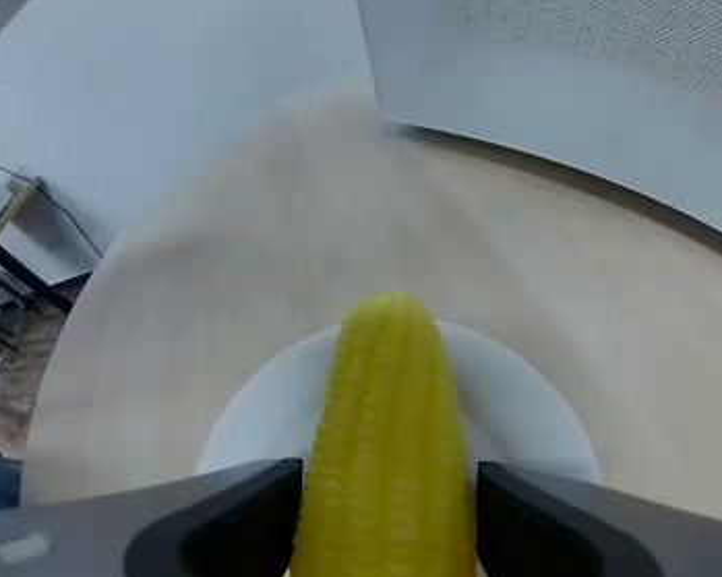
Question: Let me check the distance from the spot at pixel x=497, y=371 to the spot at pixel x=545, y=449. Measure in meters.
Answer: 0.034 m.

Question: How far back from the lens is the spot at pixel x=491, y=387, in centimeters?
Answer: 10.9 cm.

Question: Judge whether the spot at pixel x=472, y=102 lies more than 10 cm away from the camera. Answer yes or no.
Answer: Yes.

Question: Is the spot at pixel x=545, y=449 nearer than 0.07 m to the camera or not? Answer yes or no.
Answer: No.

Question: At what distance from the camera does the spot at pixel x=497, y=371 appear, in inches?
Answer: 4.4 in.

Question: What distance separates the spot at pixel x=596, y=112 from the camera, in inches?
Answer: 5.2 in.

